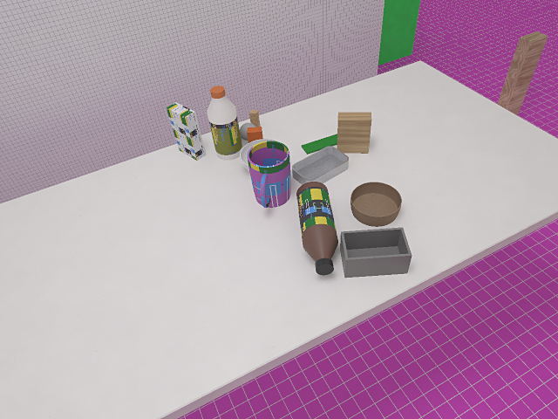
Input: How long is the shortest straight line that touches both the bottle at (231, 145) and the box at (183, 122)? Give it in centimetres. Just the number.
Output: 2.4
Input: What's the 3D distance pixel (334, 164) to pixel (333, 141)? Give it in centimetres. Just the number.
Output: 8.1
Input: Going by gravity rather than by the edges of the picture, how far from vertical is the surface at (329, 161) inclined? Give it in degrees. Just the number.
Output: 90
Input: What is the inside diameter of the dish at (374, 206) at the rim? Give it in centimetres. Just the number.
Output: 9.3
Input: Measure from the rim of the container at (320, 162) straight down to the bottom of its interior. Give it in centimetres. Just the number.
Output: 2.0
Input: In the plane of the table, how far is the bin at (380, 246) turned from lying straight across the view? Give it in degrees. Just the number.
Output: 2
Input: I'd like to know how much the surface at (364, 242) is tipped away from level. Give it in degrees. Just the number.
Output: 90
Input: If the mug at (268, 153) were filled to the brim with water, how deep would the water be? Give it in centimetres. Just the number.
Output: 10.1
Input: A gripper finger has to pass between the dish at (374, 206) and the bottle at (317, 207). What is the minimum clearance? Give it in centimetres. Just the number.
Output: 4.0
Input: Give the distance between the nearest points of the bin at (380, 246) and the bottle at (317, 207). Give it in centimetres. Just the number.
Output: 0.5
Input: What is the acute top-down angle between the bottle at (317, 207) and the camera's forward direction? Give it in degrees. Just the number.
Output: 1
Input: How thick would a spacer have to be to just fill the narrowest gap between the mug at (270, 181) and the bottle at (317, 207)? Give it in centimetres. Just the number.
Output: 2.2
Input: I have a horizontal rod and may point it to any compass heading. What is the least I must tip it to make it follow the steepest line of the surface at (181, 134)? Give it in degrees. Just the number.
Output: 90
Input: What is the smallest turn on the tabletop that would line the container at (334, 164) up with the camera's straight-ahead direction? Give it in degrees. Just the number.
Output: 58
